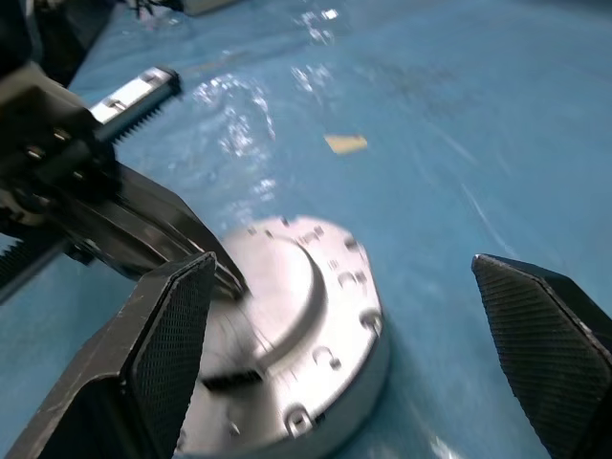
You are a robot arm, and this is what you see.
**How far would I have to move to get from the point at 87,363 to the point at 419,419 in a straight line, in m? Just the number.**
0.114

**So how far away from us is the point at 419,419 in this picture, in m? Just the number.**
0.131

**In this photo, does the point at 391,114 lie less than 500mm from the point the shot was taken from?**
Yes

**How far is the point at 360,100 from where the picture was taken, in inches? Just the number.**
12.6

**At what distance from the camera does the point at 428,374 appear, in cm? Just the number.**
14.1

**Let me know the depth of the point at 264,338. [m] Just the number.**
0.110

